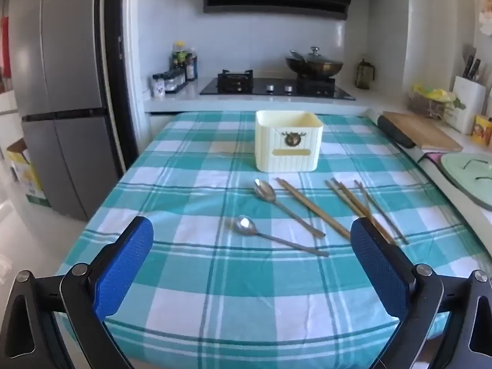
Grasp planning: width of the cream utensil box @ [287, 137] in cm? 16.3
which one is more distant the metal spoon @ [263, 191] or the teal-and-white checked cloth metal spoon
